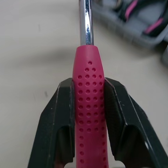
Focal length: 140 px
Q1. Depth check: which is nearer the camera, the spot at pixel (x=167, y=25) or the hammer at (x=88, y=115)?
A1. I'd say the hammer at (x=88, y=115).

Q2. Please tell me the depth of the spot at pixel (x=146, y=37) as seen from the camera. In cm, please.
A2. 15.4cm, roughly.

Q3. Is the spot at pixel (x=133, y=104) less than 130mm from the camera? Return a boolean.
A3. true

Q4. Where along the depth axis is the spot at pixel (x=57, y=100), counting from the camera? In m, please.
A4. Maybe 0.065m.

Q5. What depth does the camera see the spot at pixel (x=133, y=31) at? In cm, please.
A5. It's roughly 15.7cm from the lens.

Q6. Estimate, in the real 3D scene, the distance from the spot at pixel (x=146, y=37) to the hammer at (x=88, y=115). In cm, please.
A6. roughly 12.2cm

